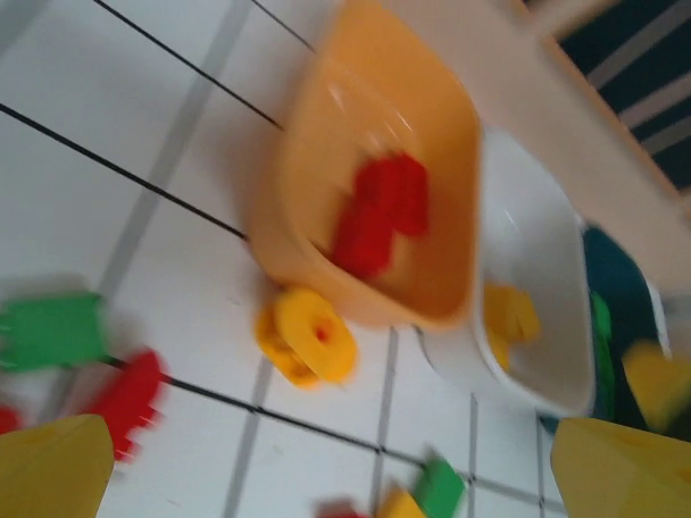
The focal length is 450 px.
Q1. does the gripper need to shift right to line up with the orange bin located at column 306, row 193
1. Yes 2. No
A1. 2

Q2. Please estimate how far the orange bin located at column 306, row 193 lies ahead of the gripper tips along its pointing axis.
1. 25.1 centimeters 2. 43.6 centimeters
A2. 1

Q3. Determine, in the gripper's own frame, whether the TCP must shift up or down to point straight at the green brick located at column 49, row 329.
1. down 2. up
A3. 1

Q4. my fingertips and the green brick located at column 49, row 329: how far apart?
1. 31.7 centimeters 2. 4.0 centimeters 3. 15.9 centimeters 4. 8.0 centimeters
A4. 3

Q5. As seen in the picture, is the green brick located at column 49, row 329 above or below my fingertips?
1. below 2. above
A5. 2

